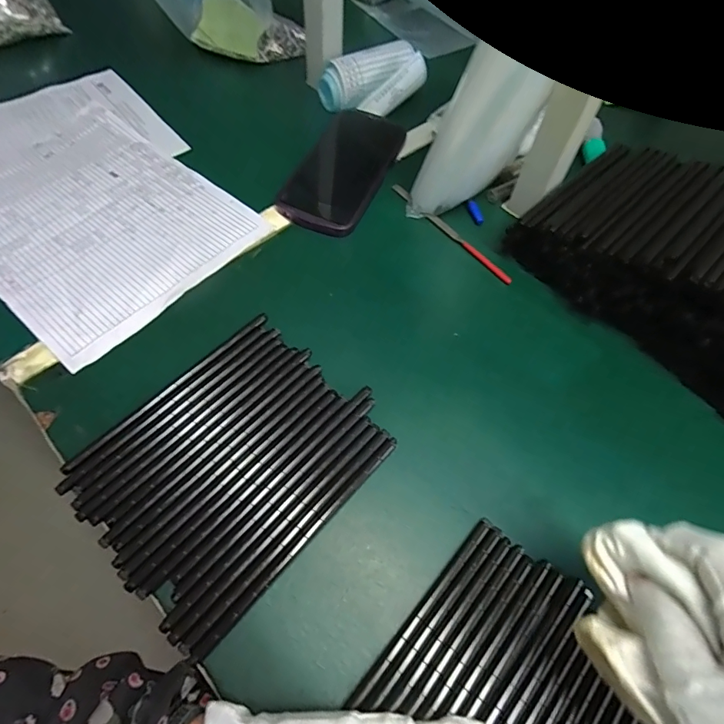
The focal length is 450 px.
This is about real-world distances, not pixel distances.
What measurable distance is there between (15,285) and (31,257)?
0.035 meters

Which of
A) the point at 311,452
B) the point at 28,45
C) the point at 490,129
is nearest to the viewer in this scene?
the point at 311,452

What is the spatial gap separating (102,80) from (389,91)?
36.2cm

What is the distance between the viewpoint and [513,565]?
0.279 metres

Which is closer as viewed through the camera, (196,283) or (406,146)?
(196,283)

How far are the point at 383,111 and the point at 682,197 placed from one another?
312 mm

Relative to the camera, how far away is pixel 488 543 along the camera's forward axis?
0.284m

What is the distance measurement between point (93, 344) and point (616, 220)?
435mm

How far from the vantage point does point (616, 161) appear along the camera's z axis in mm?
433

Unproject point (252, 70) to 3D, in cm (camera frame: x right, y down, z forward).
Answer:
(-14.7, -39.2, 60.4)

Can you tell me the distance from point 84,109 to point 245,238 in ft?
0.960

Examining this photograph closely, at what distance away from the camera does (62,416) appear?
1.040 feet

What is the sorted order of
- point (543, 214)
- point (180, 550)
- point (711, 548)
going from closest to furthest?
point (711, 548), point (180, 550), point (543, 214)

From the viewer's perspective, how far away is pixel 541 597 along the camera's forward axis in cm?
27.1

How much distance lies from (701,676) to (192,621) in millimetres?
241

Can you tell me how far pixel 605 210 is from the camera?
385mm

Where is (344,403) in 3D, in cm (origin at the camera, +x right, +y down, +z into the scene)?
(-1.3, 3.1, 32.8)

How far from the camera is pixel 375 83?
0.500 meters

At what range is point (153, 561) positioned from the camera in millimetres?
268

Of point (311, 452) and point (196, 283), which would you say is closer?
point (311, 452)

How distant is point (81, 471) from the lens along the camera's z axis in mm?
293

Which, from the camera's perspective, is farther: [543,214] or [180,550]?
[543,214]

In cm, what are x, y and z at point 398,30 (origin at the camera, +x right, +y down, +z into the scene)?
(5.5, -49.9, 67.6)
